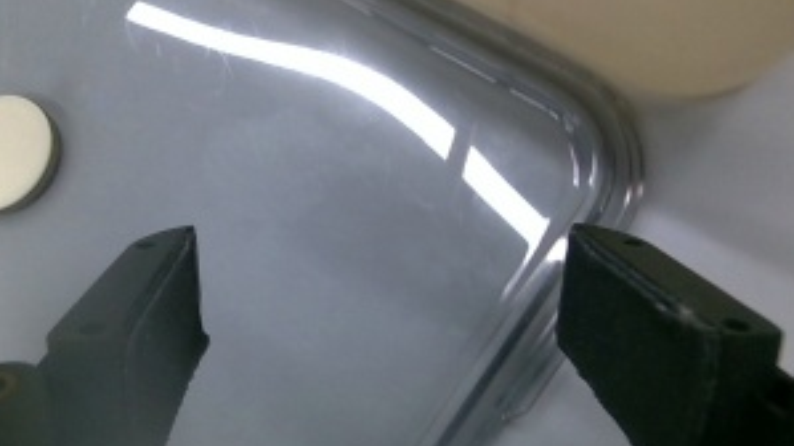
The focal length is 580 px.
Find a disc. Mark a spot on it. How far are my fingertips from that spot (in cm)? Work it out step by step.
Where the fingertips would meet: at (373, 271), depth ≈ 11.2 cm
Disc: at (1, 152), depth ≈ 16.6 cm
Ahead = object depth - fingertip depth = 16.6 - 11.2 = 5.4 cm
Right of the fingertips ≈ -10.3 cm
Down from the fingertips ≈ -3.0 cm
Straight-line distance = √(ahead² + right² + down²) = √(5.4² + (-10.3)² + (-3.0)²) = 12.0 cm
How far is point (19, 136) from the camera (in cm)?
16.6
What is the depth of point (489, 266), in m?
0.139
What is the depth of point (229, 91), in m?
0.161
